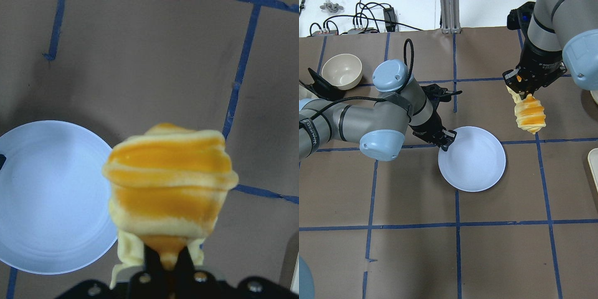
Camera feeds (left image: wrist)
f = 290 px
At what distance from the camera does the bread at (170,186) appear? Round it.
13 cm
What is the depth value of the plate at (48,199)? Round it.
39 cm
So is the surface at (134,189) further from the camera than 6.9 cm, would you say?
yep
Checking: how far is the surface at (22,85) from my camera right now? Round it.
37 cm
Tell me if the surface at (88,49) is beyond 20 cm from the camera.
yep
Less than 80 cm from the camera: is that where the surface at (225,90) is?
yep
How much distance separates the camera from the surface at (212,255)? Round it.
40 cm
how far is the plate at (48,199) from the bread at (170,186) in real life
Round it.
30 cm
